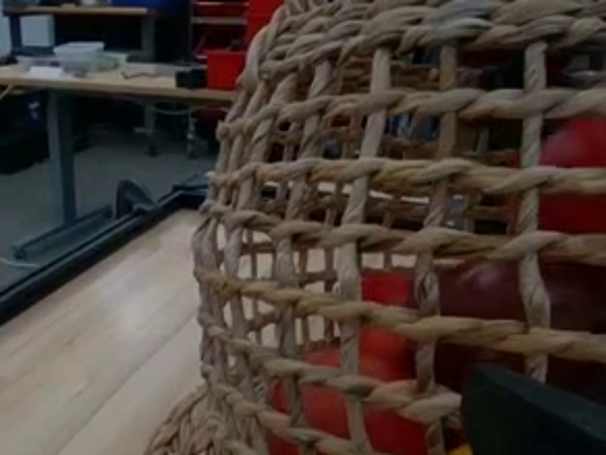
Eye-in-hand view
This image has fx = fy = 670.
Q1. What is the depth value of the spot at [551, 262] (centimeters)?
A1. 19.4

Q2. What is the depth value of the spot at [100, 337] (centimeters)?
A2. 48.1

Q3. What is the depth value of the spot at [133, 302] (centimeters)?
A3. 54.4

Q4. What is the depth value of the spot at [513, 248] (centimeters)?
A4. 18.9

Q5. What is the depth value of the spot at [144, 354] (centimeters)?
A5. 46.6

Q6. What is the depth value of the spot at [478, 262] (centimeters)?
A6. 19.9

Q7. Along the viewing direction, how far away is the spot at [345, 441] (centimeters)?
A7. 21.3

